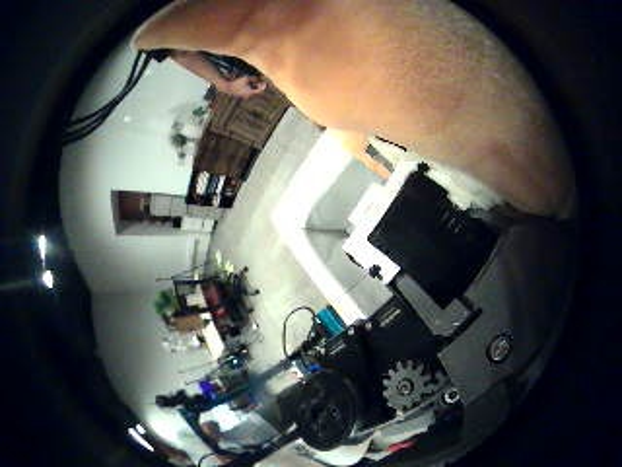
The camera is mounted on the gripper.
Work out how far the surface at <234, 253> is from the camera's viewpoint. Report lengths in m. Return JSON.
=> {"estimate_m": 2.36}
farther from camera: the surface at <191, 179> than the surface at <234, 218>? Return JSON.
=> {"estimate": false}
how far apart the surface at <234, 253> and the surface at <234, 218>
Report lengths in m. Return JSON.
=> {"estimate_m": 0.61}
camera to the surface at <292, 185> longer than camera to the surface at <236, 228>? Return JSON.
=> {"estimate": false}
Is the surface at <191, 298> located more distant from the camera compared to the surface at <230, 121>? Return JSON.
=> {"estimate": true}
